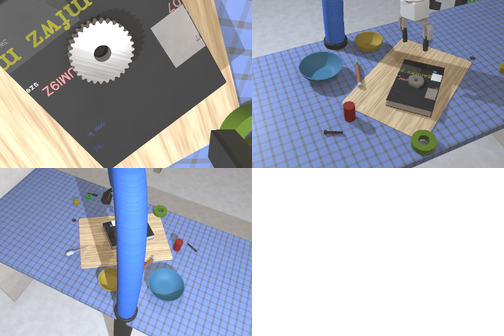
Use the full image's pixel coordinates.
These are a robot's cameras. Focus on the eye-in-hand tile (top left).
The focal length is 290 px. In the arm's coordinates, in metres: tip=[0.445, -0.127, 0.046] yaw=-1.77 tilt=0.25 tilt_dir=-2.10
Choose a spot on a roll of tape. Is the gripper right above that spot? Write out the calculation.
Roll of tape: at (240, 121)
Spot straight below the gripper: (62, 43)
Gap right in the image ≈ 0.188 m
Gap up in the image ≈ -0.107 m
Image right, in the arm's axes = (cos(yaw), sin(yaw)) = (cos(-1.77), sin(-1.77)) = (-0.198, -0.980)
Image up, in the arm's axes = (-sin(yaw), cos(yaw)) = (0.980, -0.198)
Move = gap right × image right + gap up × image up = 0.188 × (-0.198, -0.980) + (-0.107) × (0.980, -0.198) = (-0.142, -0.163) m
New position = tip + move = (0.445, -0.127) + (-0.142, -0.163) = (0.303, -0.290) m
Distance to move = √((-0.142)² + (-0.163)²) = 0.216 m
Lined up (within 0.02 m)? 0.216 ≥ 0.02, so no
